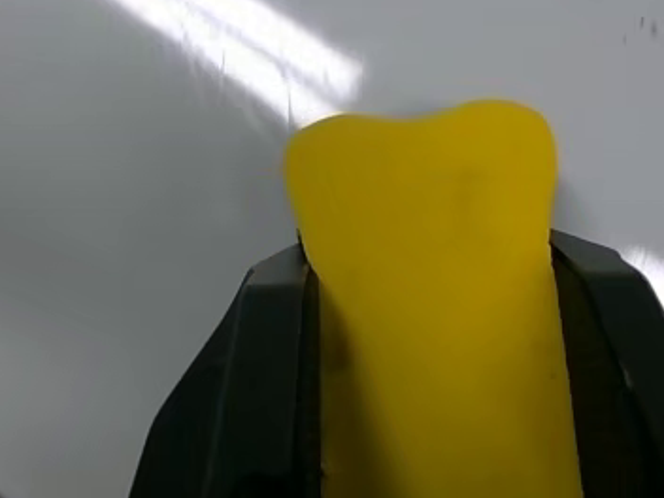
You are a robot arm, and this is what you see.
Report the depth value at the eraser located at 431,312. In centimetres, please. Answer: The depth is 8.9 cm.
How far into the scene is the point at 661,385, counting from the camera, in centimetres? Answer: The point at 661,385 sits about 6.8 cm away.
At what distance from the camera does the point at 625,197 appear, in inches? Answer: That's 4.3 in.
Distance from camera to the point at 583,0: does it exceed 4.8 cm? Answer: yes
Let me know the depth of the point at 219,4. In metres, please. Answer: Maybe 0.129 m.
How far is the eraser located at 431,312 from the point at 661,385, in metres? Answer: Just about 0.028 m.
